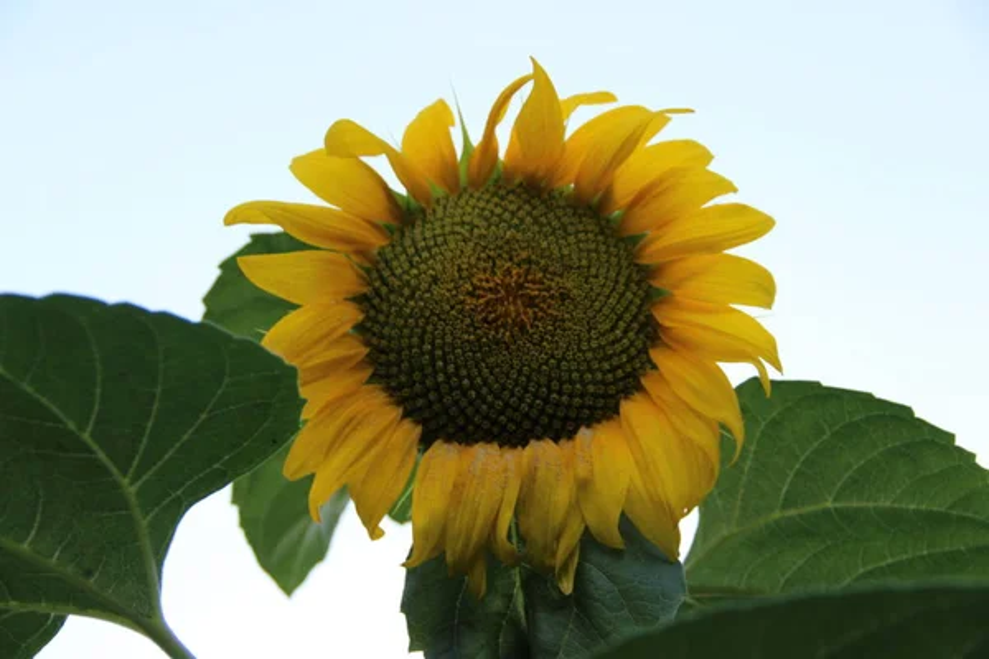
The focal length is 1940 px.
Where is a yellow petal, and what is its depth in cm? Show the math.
Position in the image: (312, 224)
Opposite edges: (231, 210), (388, 239)
Size in the image = √((388 - 231)² + (239 - 210)²) = 160 px
Real size ≈ 7.2 cm
Depth = focal length · real size / size in the image = 1940 · 7.2 / 160 = 87.3 cm
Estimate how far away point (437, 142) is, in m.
0.886
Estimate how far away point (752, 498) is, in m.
0.953
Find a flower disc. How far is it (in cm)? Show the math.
Position in the image: (506, 317)
Opposite edges: (365, 317), (651, 320)
Size in the image = √((651 - 365)² + (320 - 317)²) = 286 px
Real size ≈ 13.1 cm
Depth = focal length · real size / size in the image = 1940 · 13.1 / 286 = 88.9 cm
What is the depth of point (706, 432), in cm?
85.0
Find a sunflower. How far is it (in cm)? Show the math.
Position in the image: (518, 328)
Opposite edges: (271, 328), (770, 338)
Size in the image = √((770 - 271)² + (338 - 328)²) = 499 px
Real size ≈ 22.6 cm
Depth = focal length · real size / size in the image = 1940 · 22.6 / 499 = 87.9 cm
